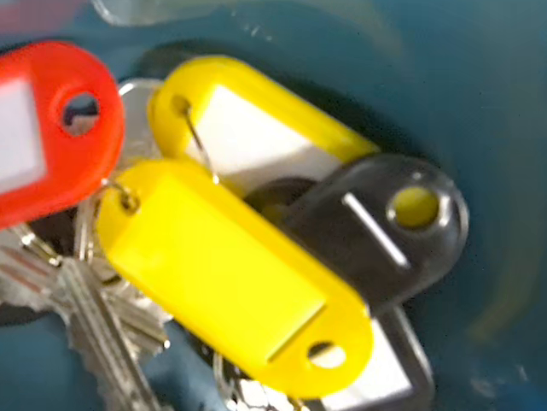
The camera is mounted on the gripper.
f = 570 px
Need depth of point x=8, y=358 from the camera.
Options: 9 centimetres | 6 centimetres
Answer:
9 centimetres
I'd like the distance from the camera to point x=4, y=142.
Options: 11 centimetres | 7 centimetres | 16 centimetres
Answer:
7 centimetres
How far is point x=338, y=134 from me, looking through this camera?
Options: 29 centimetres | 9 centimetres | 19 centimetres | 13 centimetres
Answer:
9 centimetres
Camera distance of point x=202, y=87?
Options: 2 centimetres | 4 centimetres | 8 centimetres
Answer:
8 centimetres
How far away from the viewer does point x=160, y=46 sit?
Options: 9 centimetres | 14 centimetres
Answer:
9 centimetres
